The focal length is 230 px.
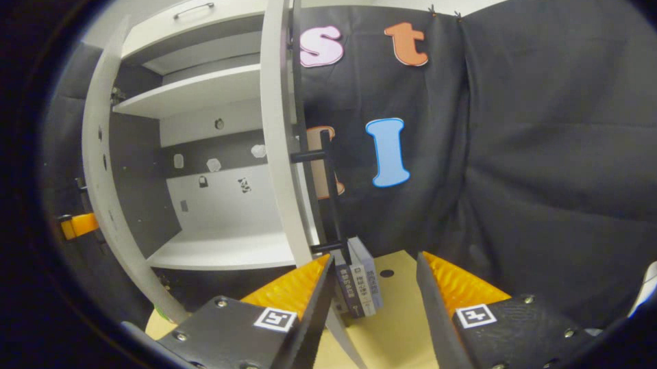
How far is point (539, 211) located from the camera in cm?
16.3

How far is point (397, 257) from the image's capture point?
27.4cm

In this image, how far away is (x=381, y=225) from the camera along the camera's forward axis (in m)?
0.276

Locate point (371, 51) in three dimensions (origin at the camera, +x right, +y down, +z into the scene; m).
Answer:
(0.043, -0.177, 0.209)

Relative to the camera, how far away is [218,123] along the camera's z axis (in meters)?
0.198

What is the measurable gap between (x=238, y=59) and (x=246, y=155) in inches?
4.68

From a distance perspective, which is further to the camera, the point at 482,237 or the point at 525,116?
the point at 482,237

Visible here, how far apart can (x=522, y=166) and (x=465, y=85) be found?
0.141m

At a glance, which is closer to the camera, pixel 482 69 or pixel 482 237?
pixel 482 69

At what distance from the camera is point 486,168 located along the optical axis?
22.8cm

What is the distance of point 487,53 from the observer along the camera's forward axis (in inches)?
6.79

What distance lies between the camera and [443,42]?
0.657 feet

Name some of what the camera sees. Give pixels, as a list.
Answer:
- yellow floor (393, 324)

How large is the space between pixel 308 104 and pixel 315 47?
0.260ft

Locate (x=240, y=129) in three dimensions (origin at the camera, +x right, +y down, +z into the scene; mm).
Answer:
(-90, -59, 202)

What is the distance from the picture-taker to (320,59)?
211 mm

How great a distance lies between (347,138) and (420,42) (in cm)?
17.3
